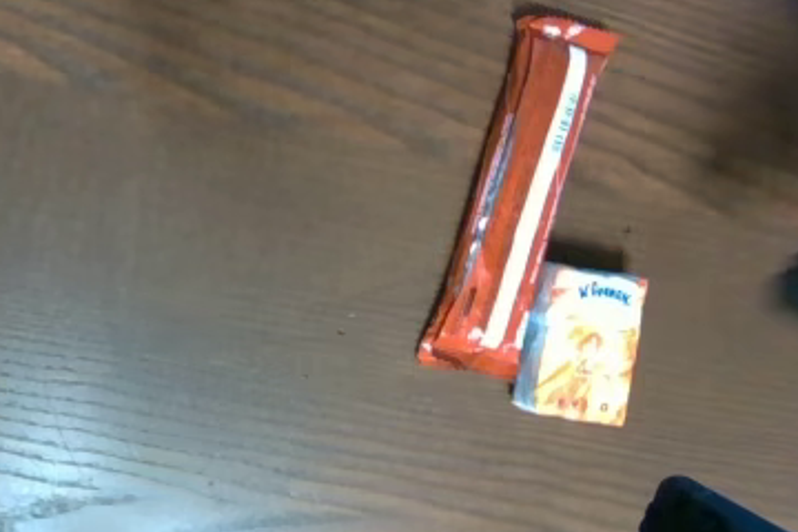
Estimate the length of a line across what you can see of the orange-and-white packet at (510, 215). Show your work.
Actual size ≈ 17.9 cm
Edge pixels: (465, 367), (571, 17)
Size in pixels = sqrt((571 - 465)^2 + (367 - 17)^2) = 366 px
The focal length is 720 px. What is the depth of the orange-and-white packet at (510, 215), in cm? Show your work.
Distance = focal length * actual size / size in pixels = 720 * 17.9 / 366 = 35.2 cm
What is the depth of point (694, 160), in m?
0.39
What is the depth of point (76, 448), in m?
0.33
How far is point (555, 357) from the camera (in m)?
0.35
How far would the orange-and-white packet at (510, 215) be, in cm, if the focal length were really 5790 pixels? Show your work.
Distance = focal length * actual size / size in pixels = 5790 * 17.9 / 366 = 283.2 cm
